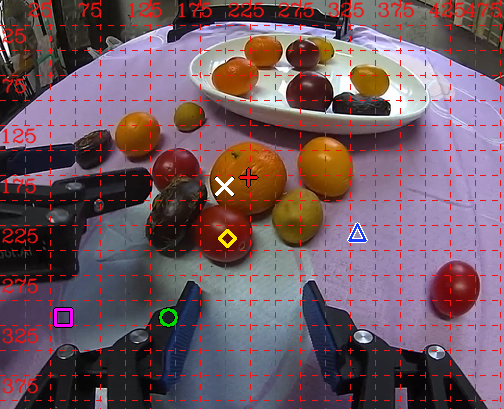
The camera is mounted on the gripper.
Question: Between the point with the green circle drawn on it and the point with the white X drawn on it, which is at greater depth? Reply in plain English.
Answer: The point with the white X drawn on it is deeper.

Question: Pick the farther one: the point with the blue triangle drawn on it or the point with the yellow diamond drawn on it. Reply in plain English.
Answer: The point with the blue triangle drawn on it is the farther one.

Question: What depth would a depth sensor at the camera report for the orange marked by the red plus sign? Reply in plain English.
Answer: I'd say 0.135 metres.

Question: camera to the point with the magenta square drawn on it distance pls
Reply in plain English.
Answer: 0.112 metres, roughly.

